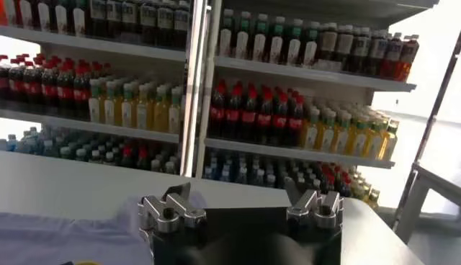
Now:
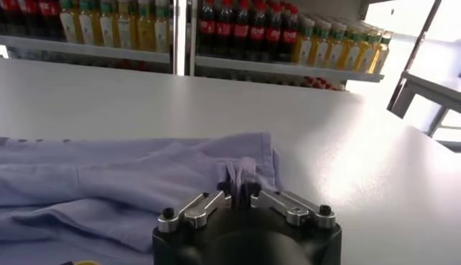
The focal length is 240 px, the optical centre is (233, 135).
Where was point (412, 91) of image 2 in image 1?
[425, 186]
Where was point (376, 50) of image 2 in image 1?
[383, 138]
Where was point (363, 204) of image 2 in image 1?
out of view
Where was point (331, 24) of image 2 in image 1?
[336, 113]
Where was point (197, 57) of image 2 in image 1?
[207, 139]
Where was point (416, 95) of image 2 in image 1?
[430, 190]
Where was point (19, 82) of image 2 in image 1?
[24, 188]
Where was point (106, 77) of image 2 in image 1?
[107, 179]
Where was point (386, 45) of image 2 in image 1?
[393, 133]
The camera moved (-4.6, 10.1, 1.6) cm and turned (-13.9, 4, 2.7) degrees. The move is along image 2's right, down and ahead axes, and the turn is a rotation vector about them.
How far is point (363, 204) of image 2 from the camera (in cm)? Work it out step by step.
Match in image 1: out of view, so can't triangulate
Estimated depth ≈ 24.7 cm
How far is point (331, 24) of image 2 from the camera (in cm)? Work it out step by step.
Match in image 1: (336, 113)
Lens distortion: small
Without the rotation = (336, 113) rotated by (13.9, -4, -2.7) degrees = (319, 49)
Shift in y = 49 − 24 = 25 px
Pixels from centre = 49 − 135 = -86 px
Depth = (focal length × move down − pixels from centre × move ahead) / shift = (240 × 10.1 − (-86) × 1.6) / 25 = (2424 − (-137.6)) / 25 = 2561.6 / 25 = 102.5 cm
